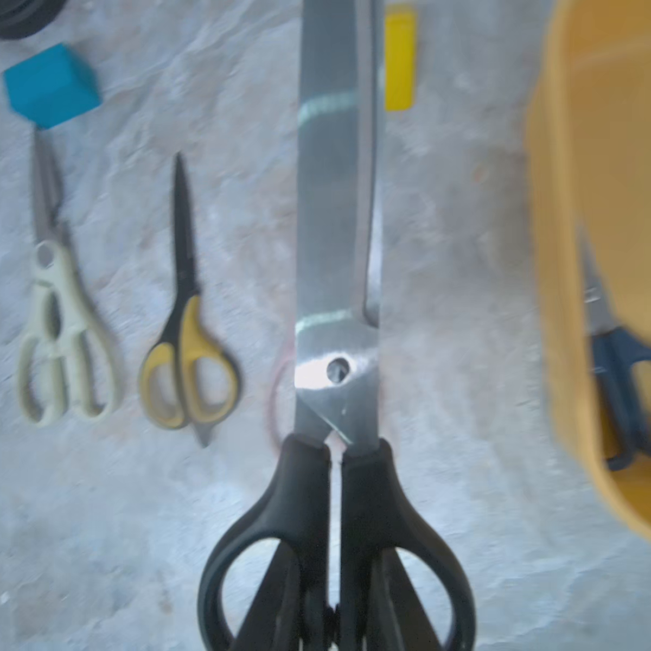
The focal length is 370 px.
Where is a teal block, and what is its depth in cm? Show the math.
Pixel: (50, 84)
Edges: (12, 107), (90, 69)
Span in pixels = √((90 - 12)² + (107 - 69)²) = 87 px
Physical span ≈ 5.6 cm
Distance from the camera = focal length · physical span / span in pixels = 370 · 5.6 / 87 = 23.8 cm
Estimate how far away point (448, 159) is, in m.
0.22
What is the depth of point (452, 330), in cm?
22.6
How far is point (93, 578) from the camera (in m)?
0.27
